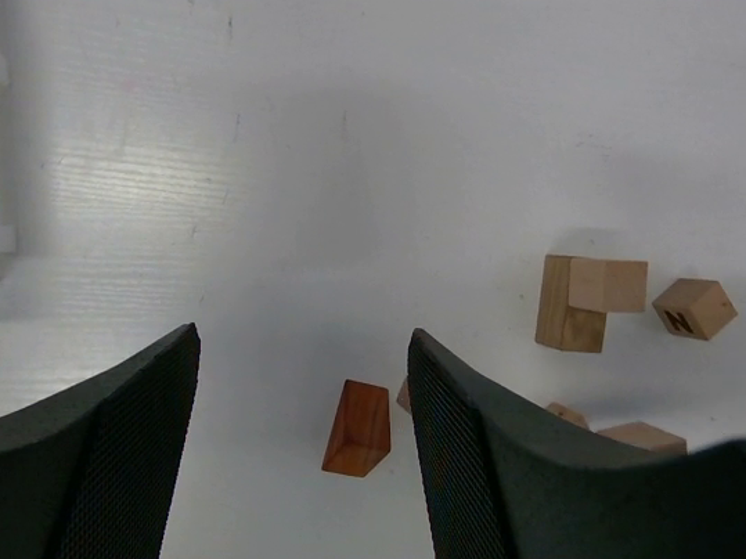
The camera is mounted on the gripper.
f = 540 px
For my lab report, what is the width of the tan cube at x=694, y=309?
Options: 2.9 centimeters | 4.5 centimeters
4.5 centimeters
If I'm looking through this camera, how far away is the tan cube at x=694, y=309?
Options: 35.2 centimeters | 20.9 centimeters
35.2 centimeters
